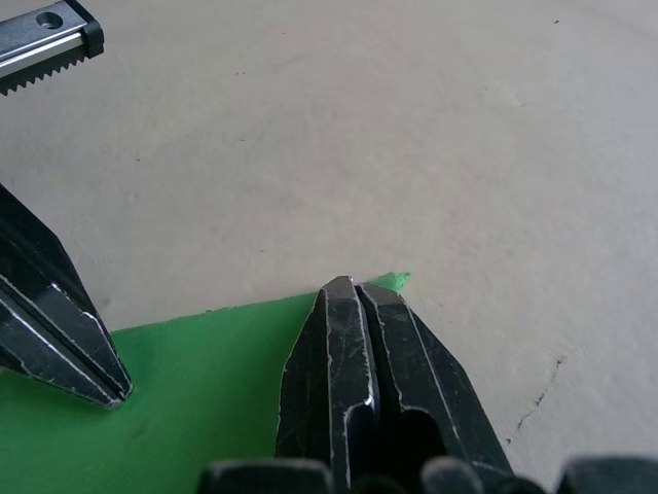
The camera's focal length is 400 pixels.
- Which would the camera see as farther away: the spot at pixel [623, 258] or the spot at pixel [440, 72]? Use a full sentence.
- Of the two, the spot at pixel [623, 258] and the spot at pixel [440, 72], the farther is the spot at pixel [440, 72].
- For this image, determine the depth of the spot at pixel [557, 354]. Measure in mm. Use a full sentence.
- The camera sees the spot at pixel [557, 354] at a depth of 93mm.
- Depth estimate for the spot at pixel [369, 99], please. Measure in mm. Use a full sentence.
- From the lens, the spot at pixel [369, 99] is about 147mm away.
